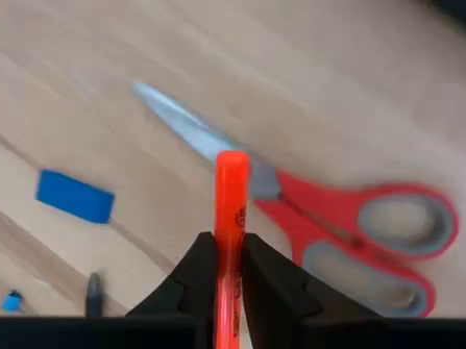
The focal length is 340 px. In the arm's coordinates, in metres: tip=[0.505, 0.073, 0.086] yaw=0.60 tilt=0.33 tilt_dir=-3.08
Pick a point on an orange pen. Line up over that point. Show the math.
Orange pen: at (231, 172)
Going straight down, the gripper lands at: (254, 196)
Error right in the picture: about 0.003 m
Error up in the picture: about 0.026 m
Picture right, in the arm's axes = (cos(yaw), sin(yaw)) = (cos(0.60), sin(0.60)) = (0.825, 0.565)
Picture up, in the arm's axes = (-sin(yaw), cos(yaw)) = (-0.565, 0.825)
Move = error right * picture right + error up * picture up = 0.003 * (0.825, 0.565) + 0.026 * (-0.565, 0.825) = (-0.012, 0.023) m
New position = tip + move = (0.505, 0.073) + (-0.012, 0.023) = (0.493, 0.096) m
Distance to move = sqrt((-0.012)^2 + 0.023^2) = 0.026 m
Lined up before the move (within 0.02 m)? 0.026 >= 0.02, so no
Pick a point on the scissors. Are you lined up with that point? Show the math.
Scissors: at (320, 213)
Going straight down, the gripper lands at: (254, 196)
Error right in the picture: about 0.034 m
Error up in the picture: about -0.007 m
Picture right, in the arm's axes = (cos(yaw), sin(yaw)) = (cos(0.60), sin(0.60)) = (0.825, 0.565)
Picture up, in the arm's axes = (-sin(yaw), cos(yaw)) = (-0.565, 0.825)
Move = error right * picture right + error up * picture up = 0.034 * (0.825, 0.565) + (-0.007) * (-0.565, 0.825) = (0.032, 0.013) m
New position = tip + move = (0.505, 0.073) + (0.032, 0.013) = (0.537, 0.086) m
Distance to move = sqrt(0.032^2 + 0.013^2) = 0.035 m
Lined up (within 0.02 m)? 0.035 >= 0.02, so no
